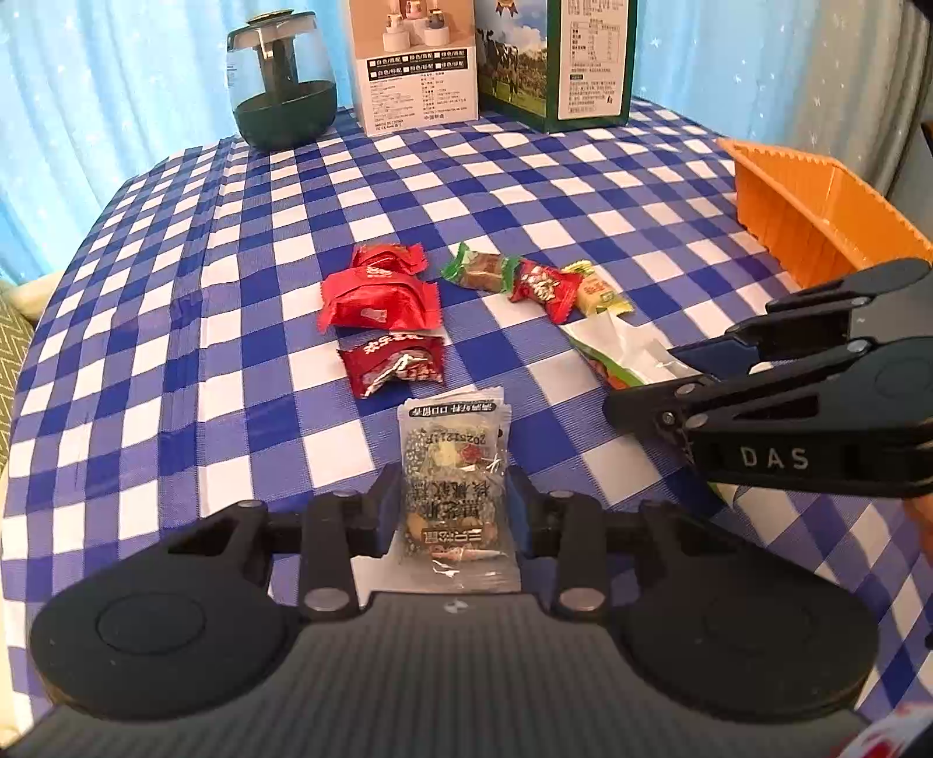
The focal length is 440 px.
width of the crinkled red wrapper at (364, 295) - 3.2 cm
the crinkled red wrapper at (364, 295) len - 6.4 cm
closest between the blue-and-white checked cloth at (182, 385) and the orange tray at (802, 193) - the blue-and-white checked cloth
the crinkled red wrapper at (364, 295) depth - 21.8 cm
